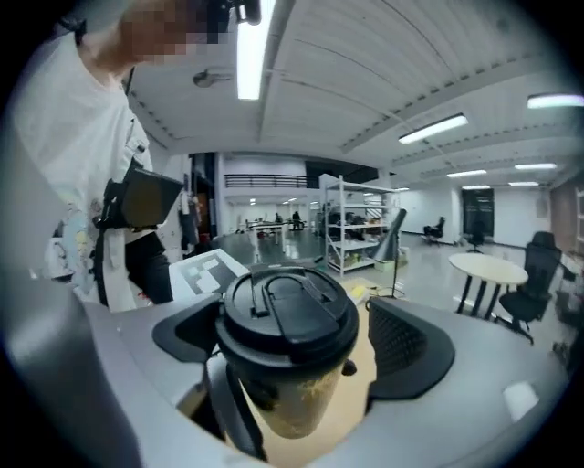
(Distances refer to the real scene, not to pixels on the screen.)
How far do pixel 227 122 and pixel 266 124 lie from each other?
70.5 centimetres

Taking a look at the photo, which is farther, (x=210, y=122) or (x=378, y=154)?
(x=378, y=154)

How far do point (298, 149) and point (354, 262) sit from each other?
258.1cm

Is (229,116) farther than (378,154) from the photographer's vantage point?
No

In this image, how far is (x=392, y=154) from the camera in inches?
111.59

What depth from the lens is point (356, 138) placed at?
230.7 centimetres

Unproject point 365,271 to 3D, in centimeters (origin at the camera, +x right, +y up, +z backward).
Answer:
(145.5, -79.4, -262.2)

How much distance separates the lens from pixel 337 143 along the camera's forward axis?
2621mm

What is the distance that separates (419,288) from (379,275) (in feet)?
2.574

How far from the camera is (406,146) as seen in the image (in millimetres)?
2314

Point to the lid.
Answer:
(286, 312)

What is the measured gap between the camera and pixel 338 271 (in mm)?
2621

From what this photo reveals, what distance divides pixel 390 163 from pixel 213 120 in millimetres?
4329

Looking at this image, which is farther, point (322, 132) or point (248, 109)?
point (322, 132)

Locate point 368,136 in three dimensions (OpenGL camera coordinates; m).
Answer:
(1.322, 1.741, -2.028)

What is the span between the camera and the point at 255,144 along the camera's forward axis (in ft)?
7.757

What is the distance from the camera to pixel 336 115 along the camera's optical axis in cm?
173.5

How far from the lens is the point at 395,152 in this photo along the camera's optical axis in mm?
2683
